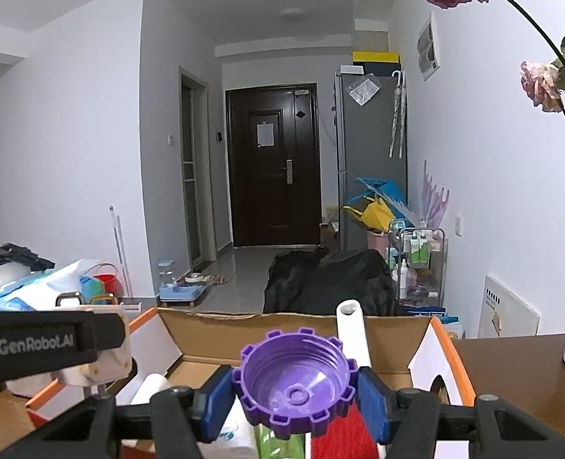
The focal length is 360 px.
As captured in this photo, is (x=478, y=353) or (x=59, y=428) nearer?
(x=59, y=428)

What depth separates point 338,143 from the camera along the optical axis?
2.77m

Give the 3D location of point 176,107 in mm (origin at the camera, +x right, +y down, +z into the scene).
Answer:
(-980, -1168, 3166)

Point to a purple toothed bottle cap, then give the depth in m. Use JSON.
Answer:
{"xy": [295, 387], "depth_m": 0.135}

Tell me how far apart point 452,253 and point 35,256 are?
5.644 ft

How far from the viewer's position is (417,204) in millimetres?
2405

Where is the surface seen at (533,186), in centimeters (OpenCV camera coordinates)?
(74.0, -16.2, 89.0)

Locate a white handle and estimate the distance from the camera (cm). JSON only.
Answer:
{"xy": [353, 332], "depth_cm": 32.1}

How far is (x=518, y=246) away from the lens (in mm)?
993

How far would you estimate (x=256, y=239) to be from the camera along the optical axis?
4720 millimetres

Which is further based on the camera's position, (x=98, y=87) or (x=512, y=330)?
(x=98, y=87)

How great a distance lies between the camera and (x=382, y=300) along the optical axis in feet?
4.37

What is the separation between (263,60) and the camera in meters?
4.32

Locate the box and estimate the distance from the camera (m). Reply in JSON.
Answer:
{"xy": [421, 366], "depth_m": 0.325}

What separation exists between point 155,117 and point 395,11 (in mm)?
2224

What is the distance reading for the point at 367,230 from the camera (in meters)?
2.58

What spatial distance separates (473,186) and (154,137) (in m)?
2.34

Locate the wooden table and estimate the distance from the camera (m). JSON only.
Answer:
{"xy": [538, 404], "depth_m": 0.266}

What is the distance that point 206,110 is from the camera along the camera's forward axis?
390.1 centimetres

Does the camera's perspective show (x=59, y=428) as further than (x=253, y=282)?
No

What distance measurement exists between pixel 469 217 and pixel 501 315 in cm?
52.3
